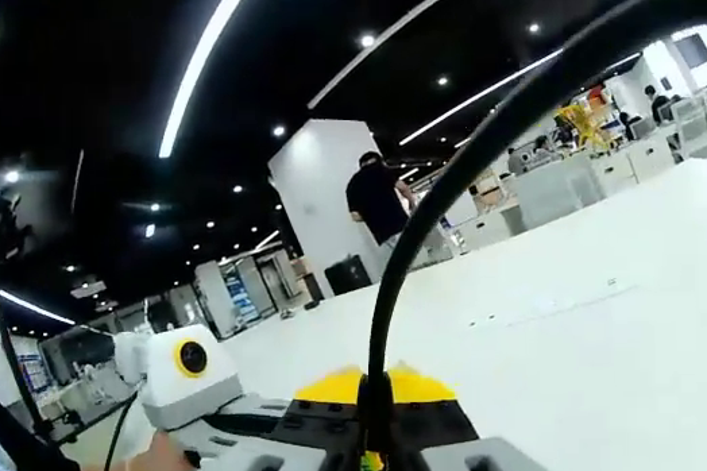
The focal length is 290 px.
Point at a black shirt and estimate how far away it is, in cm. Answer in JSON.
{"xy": [373, 199], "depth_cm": 246.9}
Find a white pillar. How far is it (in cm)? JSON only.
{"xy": [316, 165], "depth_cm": 310.7}
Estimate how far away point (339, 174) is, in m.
3.087
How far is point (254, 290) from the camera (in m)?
5.542
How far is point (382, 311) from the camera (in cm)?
9.5
